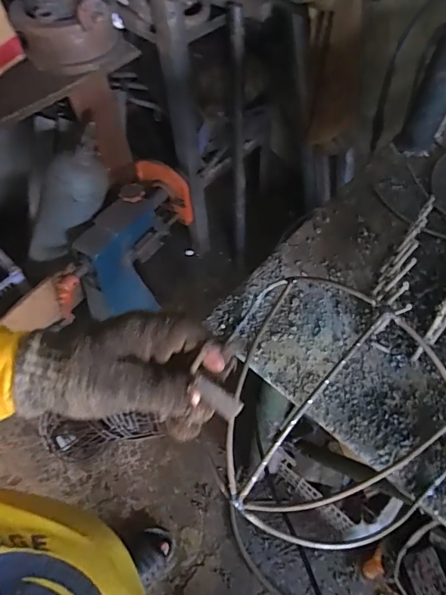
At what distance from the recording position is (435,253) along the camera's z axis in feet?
1.743

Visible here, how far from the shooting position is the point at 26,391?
32.3cm

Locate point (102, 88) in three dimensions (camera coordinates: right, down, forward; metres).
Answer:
(-0.282, -0.499, 1.042)

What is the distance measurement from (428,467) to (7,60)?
1170 millimetres

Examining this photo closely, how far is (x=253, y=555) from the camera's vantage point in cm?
113.6

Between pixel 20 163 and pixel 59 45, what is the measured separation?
738mm

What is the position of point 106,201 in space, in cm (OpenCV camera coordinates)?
(-31.6, -26.5, 121.7)

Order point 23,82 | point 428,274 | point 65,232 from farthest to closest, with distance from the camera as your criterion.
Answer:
point 65,232 → point 23,82 → point 428,274

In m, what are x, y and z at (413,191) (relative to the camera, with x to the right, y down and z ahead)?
(0.269, -0.150, 0.596)

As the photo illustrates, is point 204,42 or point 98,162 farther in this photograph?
point 204,42

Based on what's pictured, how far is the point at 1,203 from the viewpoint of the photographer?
5.433ft

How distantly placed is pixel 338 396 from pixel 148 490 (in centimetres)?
95.3

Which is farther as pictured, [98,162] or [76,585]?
[98,162]

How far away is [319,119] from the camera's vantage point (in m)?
1.146

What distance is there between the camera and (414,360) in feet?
1.511

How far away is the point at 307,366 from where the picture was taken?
45.9cm

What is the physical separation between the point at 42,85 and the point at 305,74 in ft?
2.034

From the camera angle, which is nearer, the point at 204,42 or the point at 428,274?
the point at 428,274

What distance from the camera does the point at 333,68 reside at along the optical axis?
1035 millimetres

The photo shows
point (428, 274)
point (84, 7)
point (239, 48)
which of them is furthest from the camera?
point (239, 48)

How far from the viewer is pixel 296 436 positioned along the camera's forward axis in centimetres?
75.6

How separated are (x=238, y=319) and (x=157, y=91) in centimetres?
122.3

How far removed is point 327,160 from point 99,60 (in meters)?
0.650
